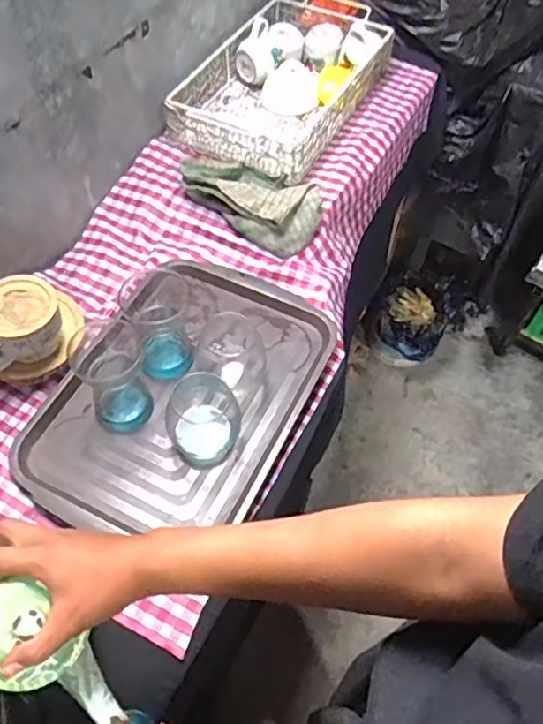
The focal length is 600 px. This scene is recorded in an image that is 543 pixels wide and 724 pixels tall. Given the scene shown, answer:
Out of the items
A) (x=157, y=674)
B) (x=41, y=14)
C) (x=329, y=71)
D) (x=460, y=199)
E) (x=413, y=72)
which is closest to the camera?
(x=157, y=674)

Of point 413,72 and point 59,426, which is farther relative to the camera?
point 413,72

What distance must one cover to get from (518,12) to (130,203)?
91.3 cm

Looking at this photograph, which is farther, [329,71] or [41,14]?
[329,71]

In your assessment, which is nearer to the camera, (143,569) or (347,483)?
(143,569)

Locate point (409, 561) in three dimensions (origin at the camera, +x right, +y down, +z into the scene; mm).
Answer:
(86, 124, 377)

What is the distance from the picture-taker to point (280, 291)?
92.1 cm

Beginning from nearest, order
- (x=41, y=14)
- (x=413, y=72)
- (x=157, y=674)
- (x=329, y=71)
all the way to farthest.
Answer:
1. (x=157, y=674)
2. (x=41, y=14)
3. (x=329, y=71)
4. (x=413, y=72)

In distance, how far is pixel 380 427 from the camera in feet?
5.370

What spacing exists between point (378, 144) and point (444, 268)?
0.610m

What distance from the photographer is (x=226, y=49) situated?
3.737 ft

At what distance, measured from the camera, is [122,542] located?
471 mm

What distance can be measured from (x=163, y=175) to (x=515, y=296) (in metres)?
1.161

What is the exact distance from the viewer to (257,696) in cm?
123.3

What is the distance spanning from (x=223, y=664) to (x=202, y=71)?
1172mm

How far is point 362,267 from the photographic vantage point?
1627mm

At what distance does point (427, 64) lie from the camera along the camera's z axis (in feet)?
4.127

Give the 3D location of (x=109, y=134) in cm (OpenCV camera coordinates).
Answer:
(-26.2, -36.5, 96.8)

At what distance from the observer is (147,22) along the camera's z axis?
0.930m

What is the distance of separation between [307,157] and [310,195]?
0.314 ft

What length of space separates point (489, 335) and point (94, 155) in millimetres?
1318

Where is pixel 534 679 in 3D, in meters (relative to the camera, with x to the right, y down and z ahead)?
(0.122, 0.148, 0.282)

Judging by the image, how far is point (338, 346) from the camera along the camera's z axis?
2.868 feet
